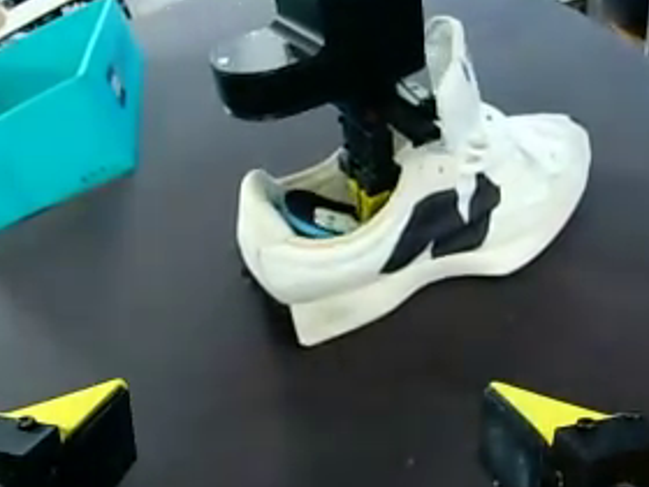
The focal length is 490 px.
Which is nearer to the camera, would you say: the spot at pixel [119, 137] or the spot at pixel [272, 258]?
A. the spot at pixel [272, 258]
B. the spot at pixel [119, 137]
A

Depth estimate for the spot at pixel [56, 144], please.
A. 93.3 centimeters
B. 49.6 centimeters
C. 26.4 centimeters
B

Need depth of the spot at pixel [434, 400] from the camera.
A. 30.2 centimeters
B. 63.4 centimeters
A

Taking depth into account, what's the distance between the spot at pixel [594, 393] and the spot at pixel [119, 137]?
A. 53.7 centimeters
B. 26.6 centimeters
A

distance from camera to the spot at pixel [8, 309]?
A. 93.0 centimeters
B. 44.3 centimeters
B

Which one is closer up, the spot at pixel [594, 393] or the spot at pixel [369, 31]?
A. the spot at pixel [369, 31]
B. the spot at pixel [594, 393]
A

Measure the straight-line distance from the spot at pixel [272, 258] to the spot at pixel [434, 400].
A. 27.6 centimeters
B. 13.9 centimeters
B

